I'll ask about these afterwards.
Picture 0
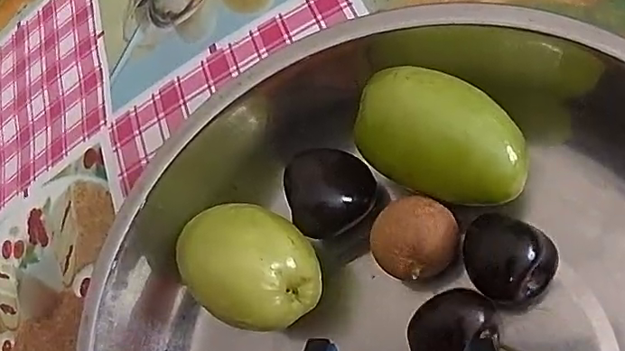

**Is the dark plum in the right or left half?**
right

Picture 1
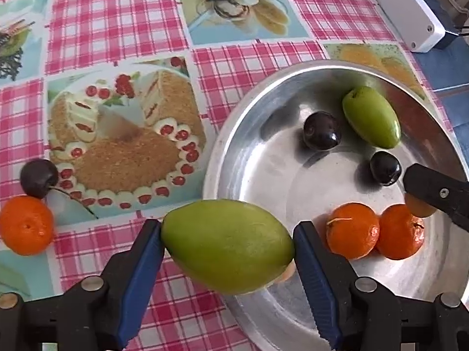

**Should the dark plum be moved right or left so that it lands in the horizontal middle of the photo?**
right

